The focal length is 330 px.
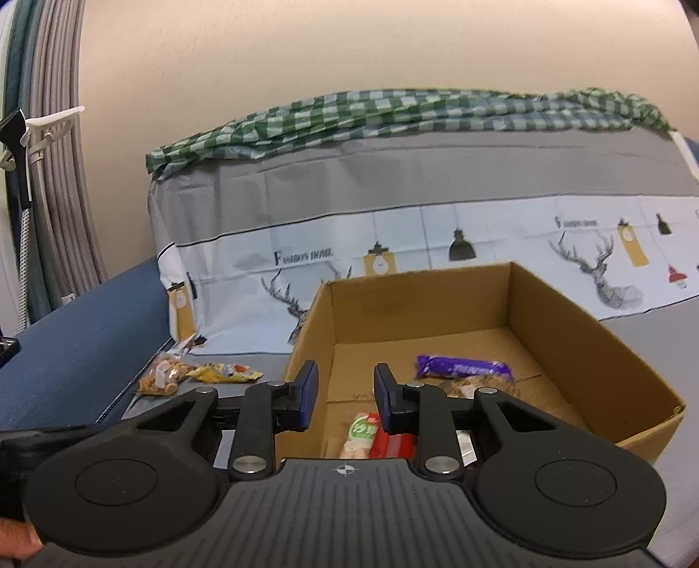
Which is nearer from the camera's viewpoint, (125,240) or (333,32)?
(333,32)

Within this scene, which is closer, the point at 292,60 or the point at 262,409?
the point at 262,409

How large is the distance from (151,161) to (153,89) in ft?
1.232

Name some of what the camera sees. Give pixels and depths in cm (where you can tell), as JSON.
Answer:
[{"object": "green checked cloth", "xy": [393, 114], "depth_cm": 62.4}, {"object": "red packet", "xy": [393, 444]}, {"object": "open cardboard box", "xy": [420, 302], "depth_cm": 45.1}, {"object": "purple bar", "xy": [463, 367], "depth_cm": 34.7}, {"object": "green-labelled packet", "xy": [363, 431], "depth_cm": 27.2}]

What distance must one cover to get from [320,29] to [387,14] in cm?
19.8

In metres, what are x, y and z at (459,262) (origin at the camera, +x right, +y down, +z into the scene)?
(0.225, -0.059, 0.620)

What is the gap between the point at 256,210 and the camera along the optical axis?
0.660 metres

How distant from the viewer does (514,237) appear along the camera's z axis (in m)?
0.605

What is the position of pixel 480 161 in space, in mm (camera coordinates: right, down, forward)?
(292, -285, 628)

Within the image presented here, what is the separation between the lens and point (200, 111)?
2.491ft

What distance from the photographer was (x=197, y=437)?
0.066 m

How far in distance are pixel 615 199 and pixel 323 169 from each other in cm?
71.8

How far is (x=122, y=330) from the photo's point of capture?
1.399ft

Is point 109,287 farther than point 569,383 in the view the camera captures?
Yes

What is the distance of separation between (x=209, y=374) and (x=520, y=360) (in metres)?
0.449

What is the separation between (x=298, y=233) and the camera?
0.658 meters

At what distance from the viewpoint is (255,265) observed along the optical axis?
2.199 feet

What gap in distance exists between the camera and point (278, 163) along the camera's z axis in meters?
0.650
